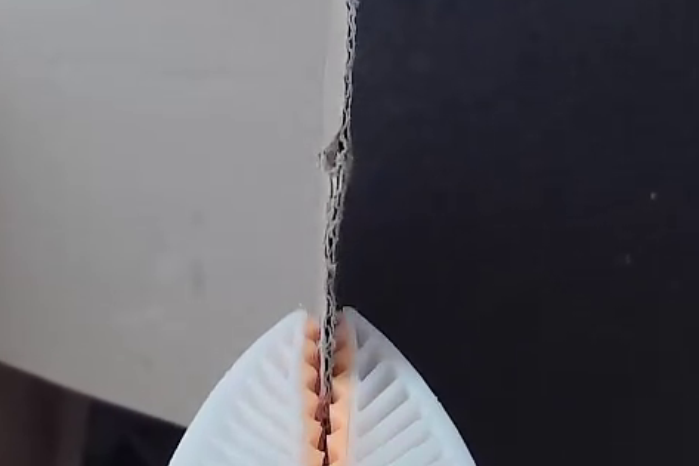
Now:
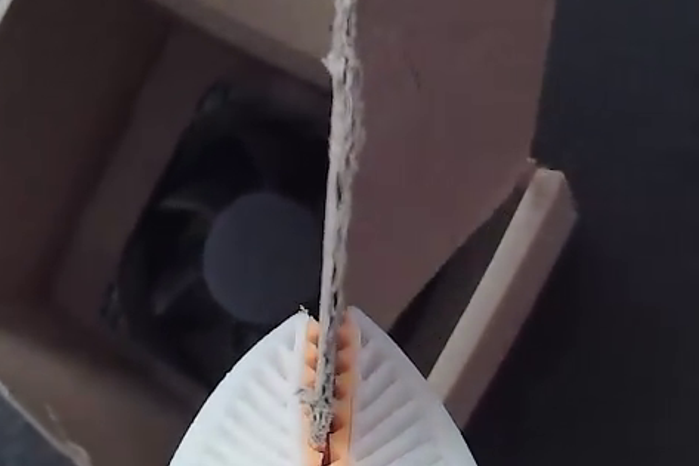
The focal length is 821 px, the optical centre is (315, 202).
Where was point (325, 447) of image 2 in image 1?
moved
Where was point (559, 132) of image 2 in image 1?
hidden
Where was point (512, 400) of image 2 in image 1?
out of view
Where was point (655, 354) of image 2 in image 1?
out of view
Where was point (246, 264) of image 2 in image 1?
out of view
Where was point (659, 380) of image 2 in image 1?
out of view
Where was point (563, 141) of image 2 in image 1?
hidden
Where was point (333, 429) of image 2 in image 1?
moved
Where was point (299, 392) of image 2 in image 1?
moved
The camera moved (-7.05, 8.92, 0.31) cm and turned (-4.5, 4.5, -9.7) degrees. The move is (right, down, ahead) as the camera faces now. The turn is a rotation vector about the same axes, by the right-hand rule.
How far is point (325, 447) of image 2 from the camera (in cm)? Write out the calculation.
Same point in image 1: it moved, so can't triangulate
Depth by eye ≈ 11.8 cm
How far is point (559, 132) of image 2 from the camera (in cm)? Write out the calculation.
Same point in image 1: hidden, so can't triangulate
Depth by eye ≈ 26.3 cm
